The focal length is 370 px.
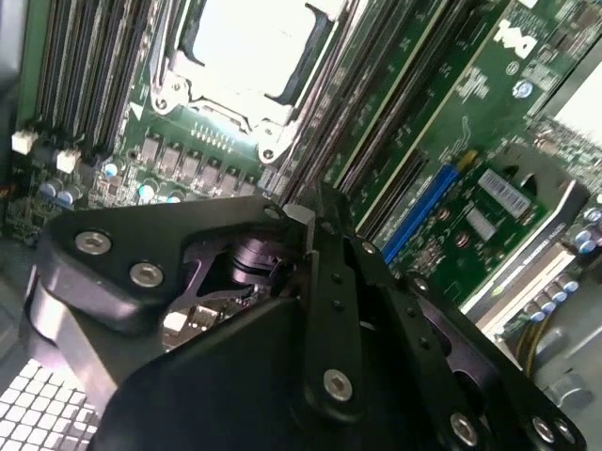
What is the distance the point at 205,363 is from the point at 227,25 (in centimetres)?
14.0

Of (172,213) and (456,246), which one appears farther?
(456,246)

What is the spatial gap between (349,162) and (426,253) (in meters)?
0.06

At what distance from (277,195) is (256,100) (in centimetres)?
5.2

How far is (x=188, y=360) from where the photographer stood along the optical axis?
0.06 metres

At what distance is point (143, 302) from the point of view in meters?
0.07

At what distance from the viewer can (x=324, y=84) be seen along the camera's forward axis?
0.559ft

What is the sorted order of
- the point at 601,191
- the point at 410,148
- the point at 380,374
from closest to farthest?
the point at 380,374 → the point at 410,148 → the point at 601,191

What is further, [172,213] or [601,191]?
[601,191]

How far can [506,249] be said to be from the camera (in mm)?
136

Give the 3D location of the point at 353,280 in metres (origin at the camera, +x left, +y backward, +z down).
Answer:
(-0.015, -0.101, 0.016)

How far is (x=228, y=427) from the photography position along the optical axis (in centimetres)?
5.6

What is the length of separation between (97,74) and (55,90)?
0.074ft

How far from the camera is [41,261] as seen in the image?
69 mm

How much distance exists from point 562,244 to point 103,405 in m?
0.24

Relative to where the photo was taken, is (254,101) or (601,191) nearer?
(254,101)

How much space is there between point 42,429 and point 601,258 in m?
0.29

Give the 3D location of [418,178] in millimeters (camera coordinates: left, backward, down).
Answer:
(-62, -196, -24)

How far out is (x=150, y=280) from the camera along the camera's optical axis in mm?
71

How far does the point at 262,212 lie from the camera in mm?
118

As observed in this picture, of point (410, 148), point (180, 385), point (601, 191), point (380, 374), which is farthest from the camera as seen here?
point (601, 191)

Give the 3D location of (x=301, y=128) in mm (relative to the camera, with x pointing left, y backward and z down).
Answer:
(-1, -182, -46)

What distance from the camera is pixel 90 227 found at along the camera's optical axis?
76 millimetres
